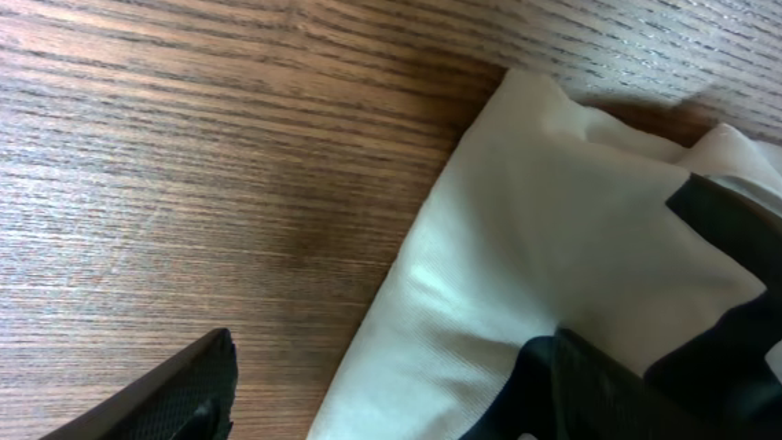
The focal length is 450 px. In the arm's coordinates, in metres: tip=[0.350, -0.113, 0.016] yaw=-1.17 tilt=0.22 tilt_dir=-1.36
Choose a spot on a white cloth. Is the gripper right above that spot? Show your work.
White cloth: pixel (550, 245)
Going straight down, the gripper lands at: (370, 267)
Gap right in the image ≈ 0.043 m
Gap up in the image ≈ 0.013 m
Image right, in the arm's axes = (cos(yaw), sin(yaw)) = (cos(-1.17), sin(-1.17)) = (0.390, -0.921)
Image up, in the arm's axes = (-sin(yaw), cos(yaw)) = (0.921, 0.390)
Move = gap right × image right + gap up × image up = 0.043 × (0.390, -0.921) + 0.013 × (0.921, 0.390) = (0.029, -0.035) m
New position = tip + move = (0.350, -0.113) + (0.029, -0.035) = (0.379, -0.148) m
Length of the move = √(0.029² + (-0.035)²) = 0.045 m
Lined up (within 0.02 m)? 0.045 ≥ 0.02, so no
